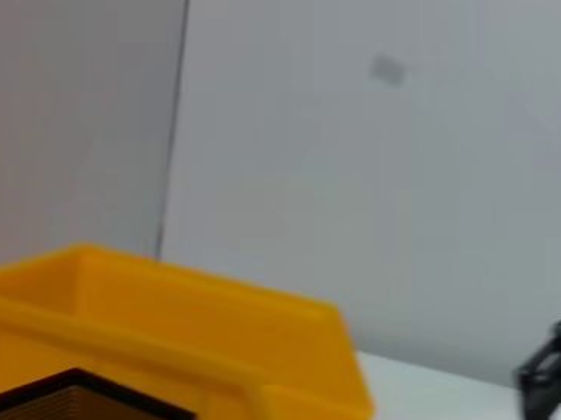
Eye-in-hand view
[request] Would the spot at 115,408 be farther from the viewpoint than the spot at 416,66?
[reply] no
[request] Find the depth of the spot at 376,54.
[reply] 84.9cm
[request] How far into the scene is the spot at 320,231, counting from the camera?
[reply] 88.4cm
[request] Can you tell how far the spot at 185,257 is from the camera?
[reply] 91.8cm
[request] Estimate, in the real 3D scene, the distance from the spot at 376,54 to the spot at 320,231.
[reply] 17.2cm
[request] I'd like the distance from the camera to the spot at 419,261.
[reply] 86.7cm
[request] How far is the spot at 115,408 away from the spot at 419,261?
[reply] 48.9cm
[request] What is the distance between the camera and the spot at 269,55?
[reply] 87.2cm
